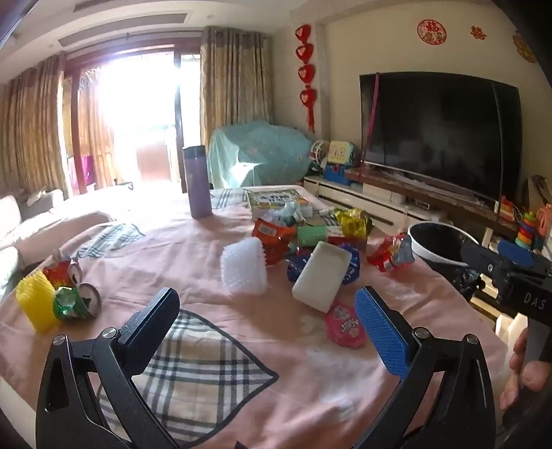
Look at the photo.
Q1. Please report the distance between the lens and the point at column 186, row 70.
1: 1.95 metres
2: 12.74 metres
3: 6.81 metres
4: 3.64 metres
A1. 1

Q2. Please report the distance between the lens and the point at column 421, row 285.
1: 0.27 metres
2: 0.53 metres
3: 0.13 metres
A2. 1

Q3. Please report the distance between the lens and the point at column 244, row 320.
1: 0.25 metres
2: 0.40 metres
A3. 1

